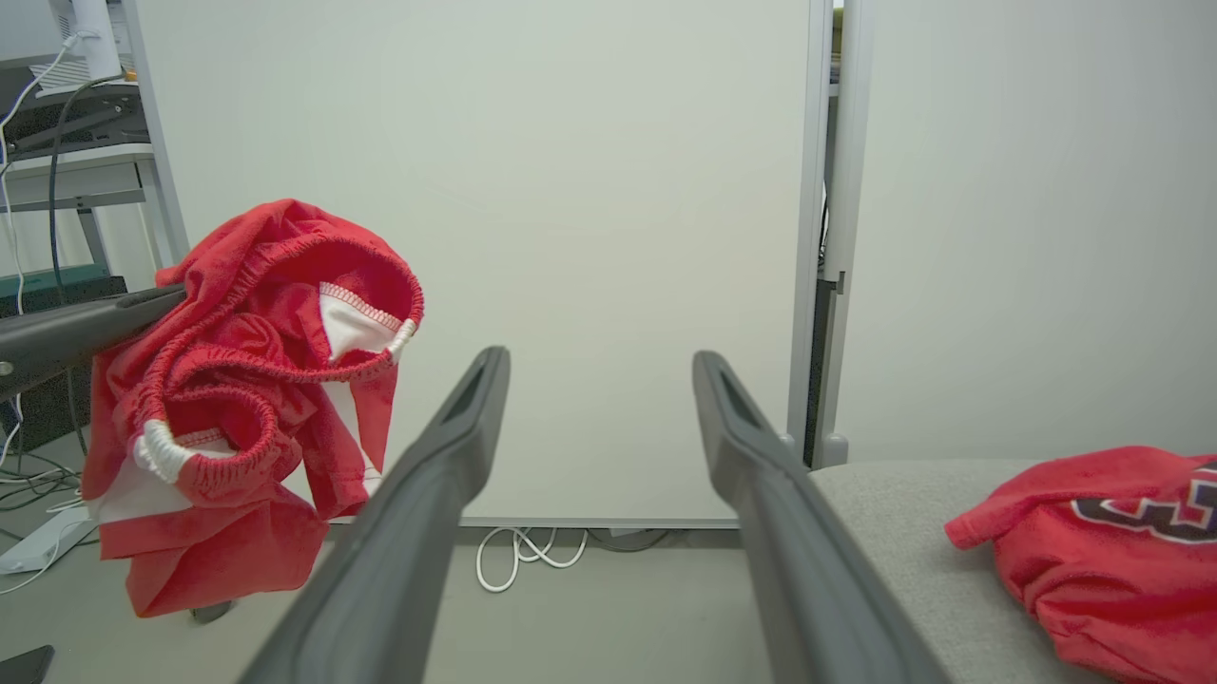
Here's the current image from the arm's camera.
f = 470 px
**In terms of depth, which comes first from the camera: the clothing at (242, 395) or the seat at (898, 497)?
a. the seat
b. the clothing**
b

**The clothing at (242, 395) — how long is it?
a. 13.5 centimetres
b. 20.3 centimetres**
b

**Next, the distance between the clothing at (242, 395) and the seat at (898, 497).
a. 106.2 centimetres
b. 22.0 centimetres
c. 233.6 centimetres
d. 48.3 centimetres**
d

